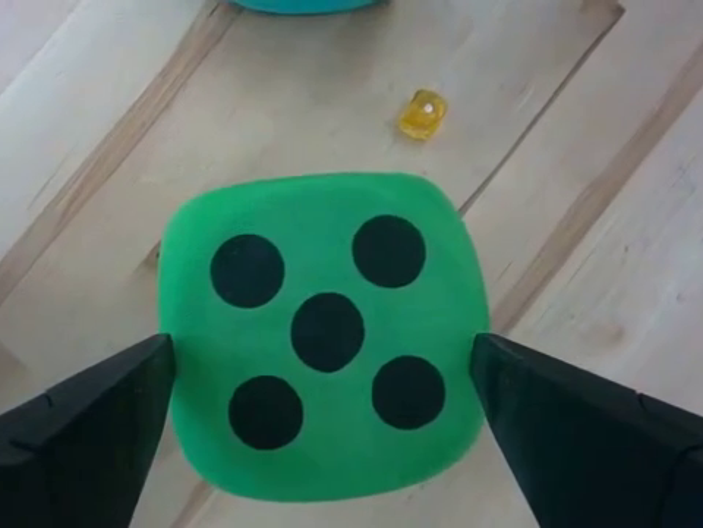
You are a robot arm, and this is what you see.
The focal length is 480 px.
> To get the tool pointing straight at the green die, which way do I go and by how much (inches)? Number only. Positive means right and up.
0.0, 0.4
